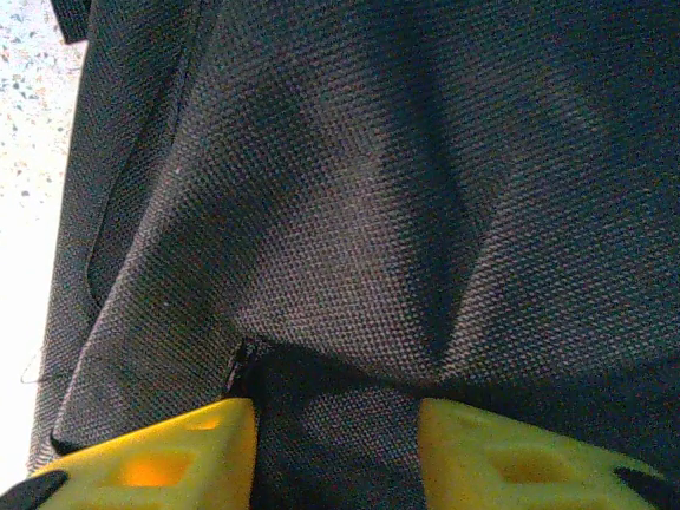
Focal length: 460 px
[INFO] the bag at pixel x=364, y=175 distance from viewpoint: 7.8 cm
[INFO] estimated depth of the point at x=575, y=451: 6.8 cm
[INFO] the point at x=247, y=407 distance from the bag at pixel x=364, y=175: 4.8 cm
[INFO] estimated 3D distance, the point at x=442, y=505 to the point at x=449, y=85: 7.0 cm
[INFO] depth reading for the point at x=442, y=505: 7.7 cm
[INFO] measured depth of the point at x=303, y=222: 8.2 cm
[INFO] the point at x=502, y=63 depth estimate: 7.7 cm
[INFO] farther of the point at x=28, y=193 and the point at x=247, y=407: the point at x=28, y=193
